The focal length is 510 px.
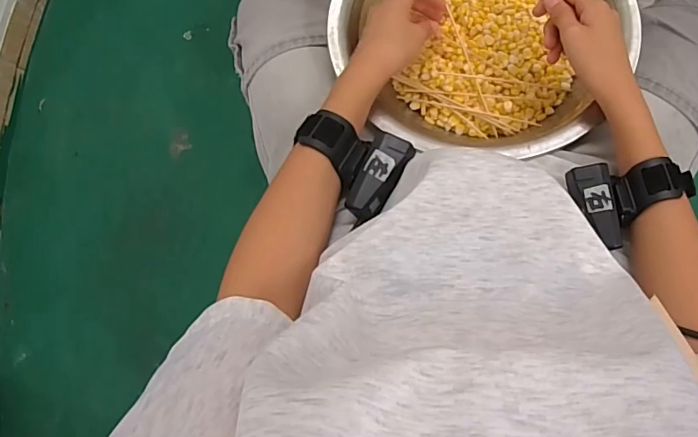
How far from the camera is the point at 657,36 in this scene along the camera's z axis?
1.443 feet

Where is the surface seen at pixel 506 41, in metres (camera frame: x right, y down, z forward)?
(0.160, -0.190, 0.504)

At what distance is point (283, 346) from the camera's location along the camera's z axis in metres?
0.258

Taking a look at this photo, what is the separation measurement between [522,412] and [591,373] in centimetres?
3.7

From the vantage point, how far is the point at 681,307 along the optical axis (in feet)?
0.986

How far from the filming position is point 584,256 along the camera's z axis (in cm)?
32.4

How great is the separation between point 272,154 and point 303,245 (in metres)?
0.169

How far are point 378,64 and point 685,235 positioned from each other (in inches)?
11.33

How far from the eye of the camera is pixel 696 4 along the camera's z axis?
1.482ft

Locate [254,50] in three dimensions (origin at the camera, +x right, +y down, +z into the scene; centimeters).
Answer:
(-11.6, -19.2, 57.2)

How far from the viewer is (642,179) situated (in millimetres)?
342

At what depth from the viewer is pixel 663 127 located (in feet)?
1.314

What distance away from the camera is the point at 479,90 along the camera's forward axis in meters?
0.509

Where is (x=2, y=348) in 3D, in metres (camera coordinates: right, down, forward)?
(-1.036, 0.343, 1.206)

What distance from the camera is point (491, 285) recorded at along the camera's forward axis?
1.056ft
